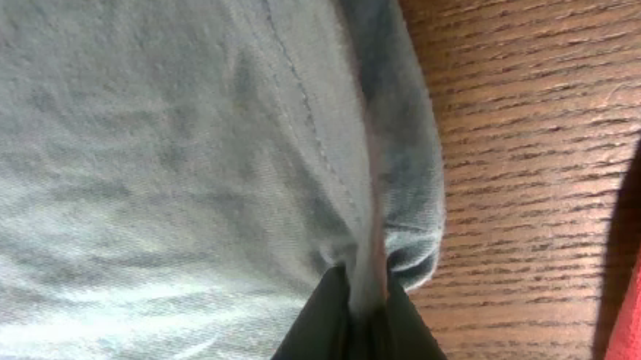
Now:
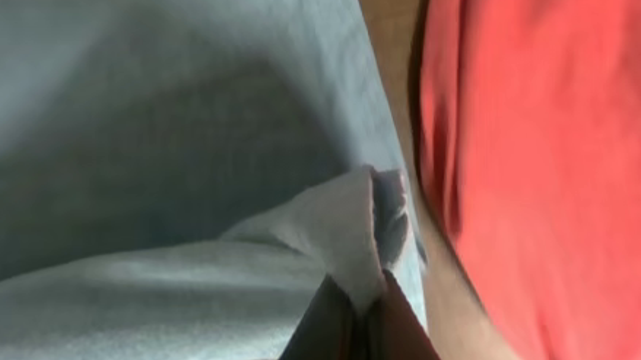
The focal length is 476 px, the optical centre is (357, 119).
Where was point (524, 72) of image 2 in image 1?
out of view
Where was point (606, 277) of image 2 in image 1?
out of view
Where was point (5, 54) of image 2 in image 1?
out of view
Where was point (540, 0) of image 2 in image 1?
out of view
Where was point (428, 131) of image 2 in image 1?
out of view
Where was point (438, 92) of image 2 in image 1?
out of view
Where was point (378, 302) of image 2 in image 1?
on the gripper
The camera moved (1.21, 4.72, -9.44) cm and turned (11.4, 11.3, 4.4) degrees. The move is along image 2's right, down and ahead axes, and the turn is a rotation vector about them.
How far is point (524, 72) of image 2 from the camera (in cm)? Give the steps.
Match in image 1: out of view, so can't triangulate
Estimated depth ~ 17.5 cm
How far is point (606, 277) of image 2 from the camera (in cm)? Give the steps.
Match in image 1: out of view, so can't triangulate
Estimated depth ~ 18.8 cm
